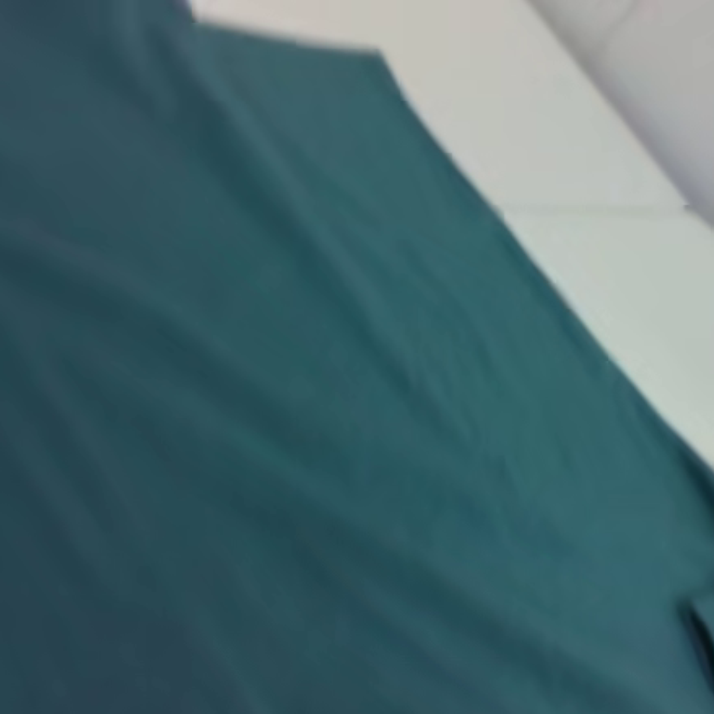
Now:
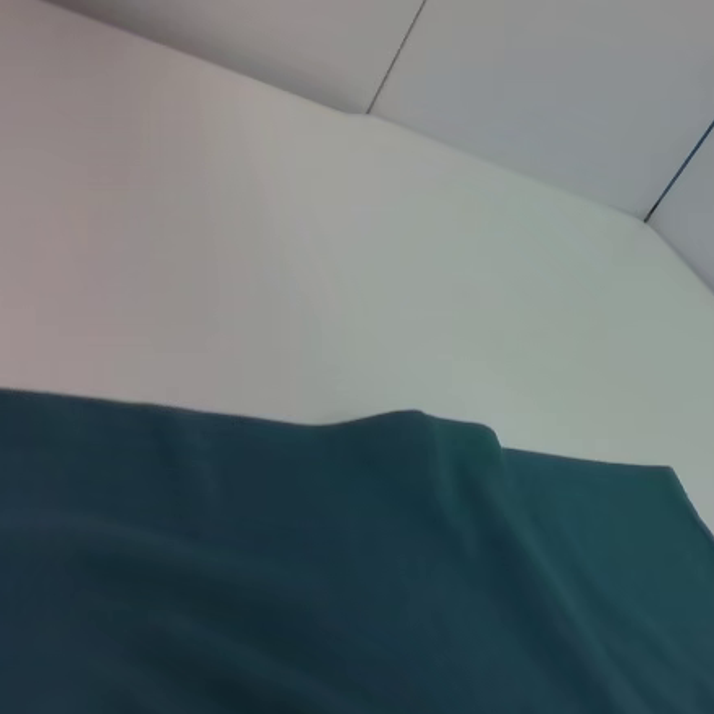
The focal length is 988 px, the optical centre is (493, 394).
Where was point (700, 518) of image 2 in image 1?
[410, 107]
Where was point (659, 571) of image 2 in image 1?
[369, 152]
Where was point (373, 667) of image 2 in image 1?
[76, 216]
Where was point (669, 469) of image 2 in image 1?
[379, 60]
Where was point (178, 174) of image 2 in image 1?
out of view
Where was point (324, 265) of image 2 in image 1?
out of view
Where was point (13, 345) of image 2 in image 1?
out of view
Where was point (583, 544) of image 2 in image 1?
[291, 123]
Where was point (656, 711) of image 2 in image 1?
[364, 263]
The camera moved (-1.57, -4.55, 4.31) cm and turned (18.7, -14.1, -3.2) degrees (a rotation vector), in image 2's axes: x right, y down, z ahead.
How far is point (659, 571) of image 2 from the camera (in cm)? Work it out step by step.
In image 1: (369, 152)
Lens distortion: small
With the camera's turn undone = (369, 152) rotated by (-18.7, 14.1, 3.2) degrees = (620, 481)
Shift in y = 481 - 571 = -90 px
Pixels from centre = 481 - 394 = 87 px
Depth = (focal length * move down - pixels from centre * move ahead) / shift = (988 * (-4.55) - 87 * 4.31) / (-90) = (-4495.4 - 374.97) / (-90) = -4870.37 / (-90) = 54.1 cm
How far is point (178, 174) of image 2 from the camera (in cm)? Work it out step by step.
In image 1: out of view, so can't triangulate
Estimated depth ≈ 62.0 cm
